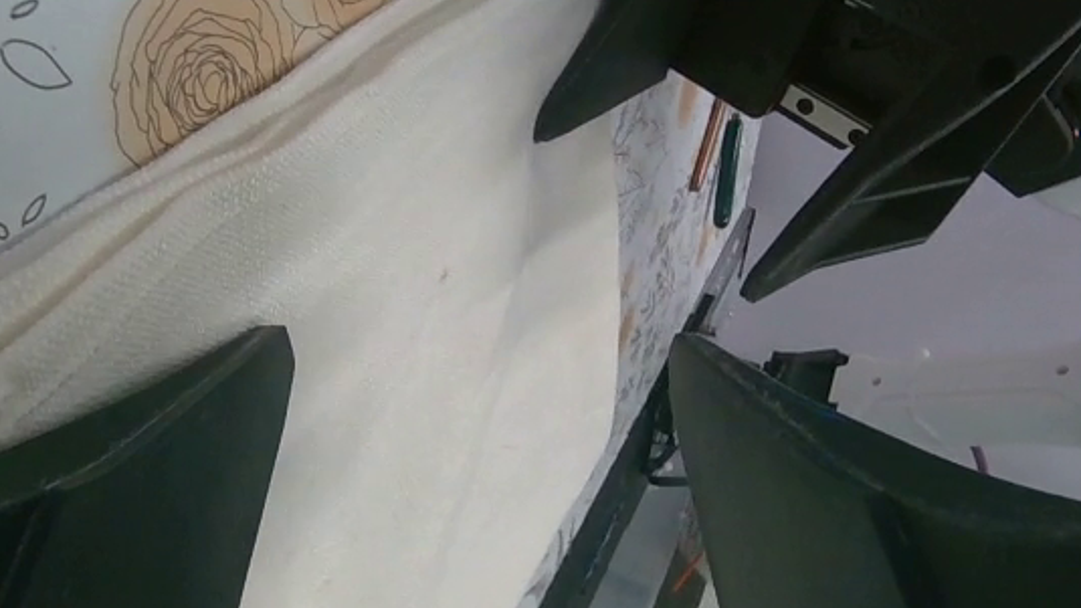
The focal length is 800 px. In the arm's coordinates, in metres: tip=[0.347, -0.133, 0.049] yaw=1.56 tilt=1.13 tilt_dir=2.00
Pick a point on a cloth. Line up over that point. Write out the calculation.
Cloth: pixel (449, 316)
Spot straight below the gripper: (326, 302)
Gap right in the image ≈ 0.051 m
Gap up in the image ≈ -0.031 m
Image right, in the arm's axes = (cos(yaw), sin(yaw)) = (cos(1.56), sin(1.56)) = (0.011, 1.000)
Image up, in the arm's axes = (-sin(yaw), cos(yaw)) = (-1.000, 0.011)
Move = gap right × image right + gap up × image up = 0.051 × (0.011, 1.000) + (-0.031) × (-1.000, 0.011) = (0.032, 0.051) m
Goal = tip + move = (0.347, -0.133) + (0.032, 0.051) = (0.379, -0.082) m
Distance to move = √(0.032² + 0.051²) = 0.060 m
Lined up before the move (within 0.02 m)? 0.060 ≥ 0.02, so no
